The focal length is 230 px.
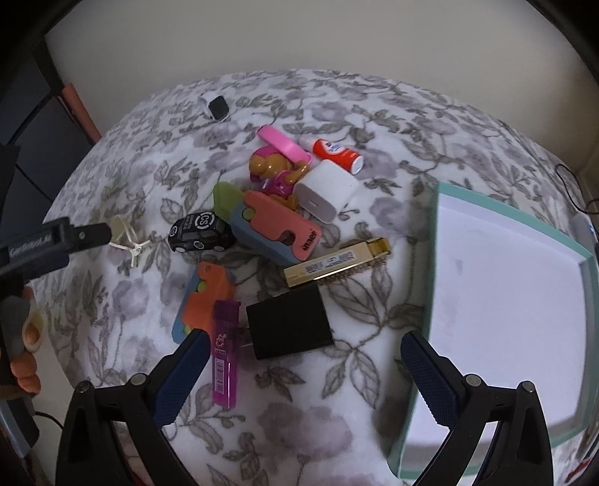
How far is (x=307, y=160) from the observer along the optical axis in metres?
0.211

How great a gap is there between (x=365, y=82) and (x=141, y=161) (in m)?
0.422

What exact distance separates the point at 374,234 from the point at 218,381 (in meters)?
0.170

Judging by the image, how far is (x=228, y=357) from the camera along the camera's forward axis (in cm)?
14.2

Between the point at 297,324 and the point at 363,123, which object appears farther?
the point at 363,123

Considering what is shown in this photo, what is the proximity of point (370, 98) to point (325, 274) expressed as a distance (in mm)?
315

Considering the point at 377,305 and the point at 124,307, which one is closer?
the point at 377,305

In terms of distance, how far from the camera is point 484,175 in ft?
0.675

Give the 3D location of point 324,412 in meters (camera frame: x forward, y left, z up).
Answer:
(0.137, -0.014, -0.105)

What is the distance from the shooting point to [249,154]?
251mm

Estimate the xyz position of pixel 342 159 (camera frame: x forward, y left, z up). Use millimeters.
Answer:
(208, -38, 103)

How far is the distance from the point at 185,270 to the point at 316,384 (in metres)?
0.151

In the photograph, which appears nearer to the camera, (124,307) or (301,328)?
(301,328)

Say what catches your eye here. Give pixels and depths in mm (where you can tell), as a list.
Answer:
- black cube charger [288,322]: 141 mm
- pink band [285,145]
- white charger [325,190]: 176 mm
- red-and-white bottle [337,151]: 211 mm
- toy bear [273,168]: 197 mm
- gold harmonica [337,262]: 161 mm

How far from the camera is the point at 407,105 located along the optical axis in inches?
10.79

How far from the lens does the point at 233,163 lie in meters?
0.248

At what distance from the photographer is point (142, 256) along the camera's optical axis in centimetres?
20.9

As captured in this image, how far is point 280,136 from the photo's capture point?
0.635 ft
